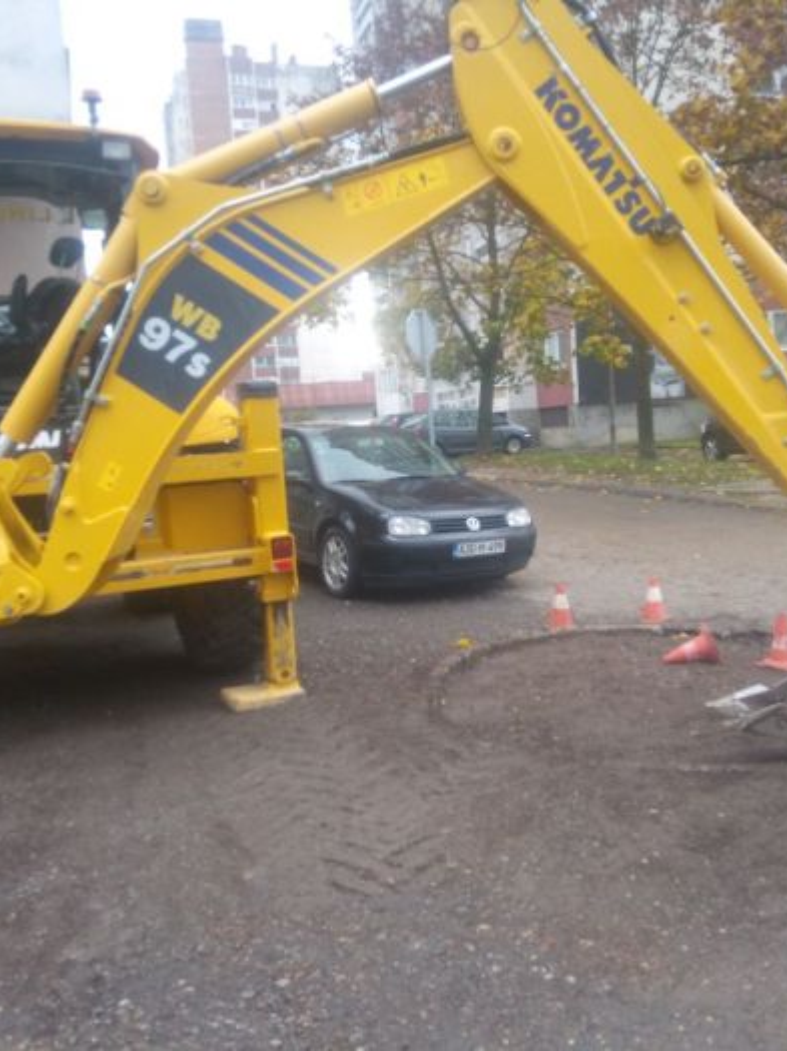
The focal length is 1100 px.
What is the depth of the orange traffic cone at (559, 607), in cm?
807.0
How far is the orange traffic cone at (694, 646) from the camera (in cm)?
686.7
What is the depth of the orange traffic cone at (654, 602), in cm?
805.5
